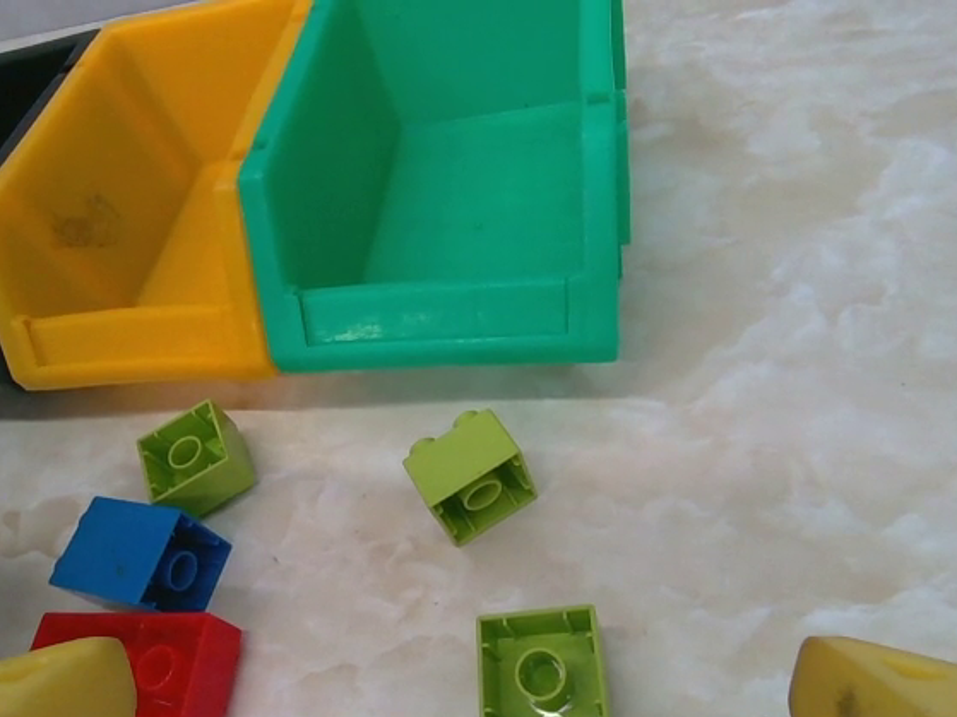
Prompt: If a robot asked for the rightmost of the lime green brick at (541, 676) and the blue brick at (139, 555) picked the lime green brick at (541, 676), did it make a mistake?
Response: no

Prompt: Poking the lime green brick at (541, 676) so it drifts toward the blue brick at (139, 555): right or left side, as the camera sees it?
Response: right

